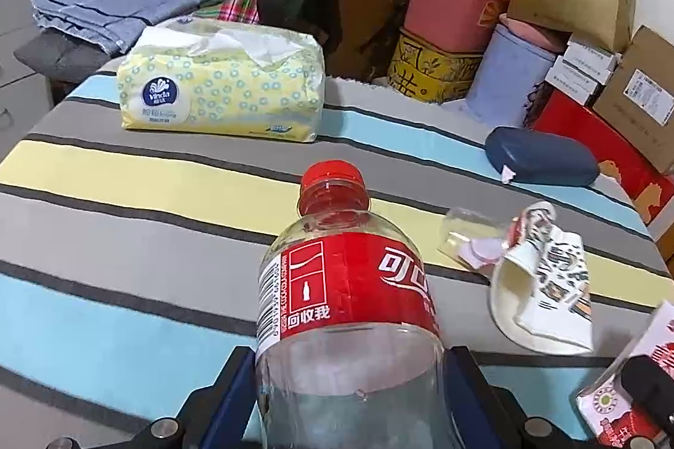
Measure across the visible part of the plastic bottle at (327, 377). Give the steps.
Actual span: about 5.3 cm
Edge pixels: (256, 377), (444, 377)
Apparent span = 444 - 256 = 188 px
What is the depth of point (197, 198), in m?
0.187
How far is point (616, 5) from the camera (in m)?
0.508
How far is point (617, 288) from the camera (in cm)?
24.0
